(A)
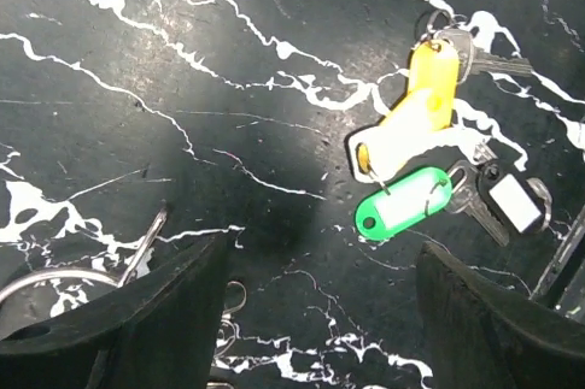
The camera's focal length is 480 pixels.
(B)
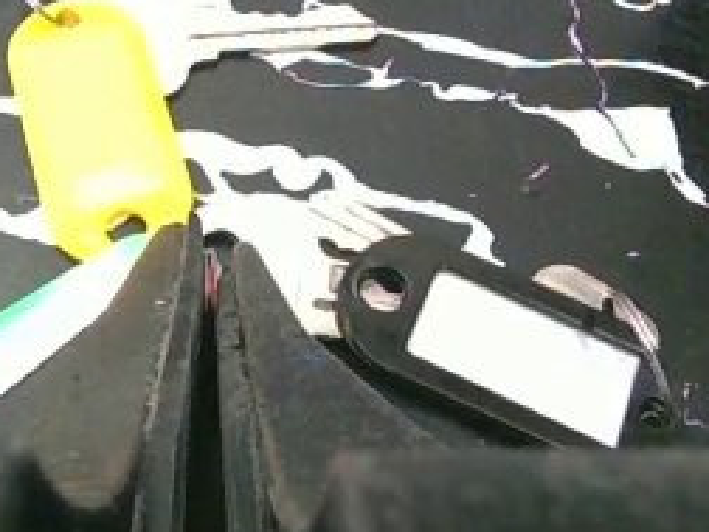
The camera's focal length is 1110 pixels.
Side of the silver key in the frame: left.
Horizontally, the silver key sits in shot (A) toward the right.
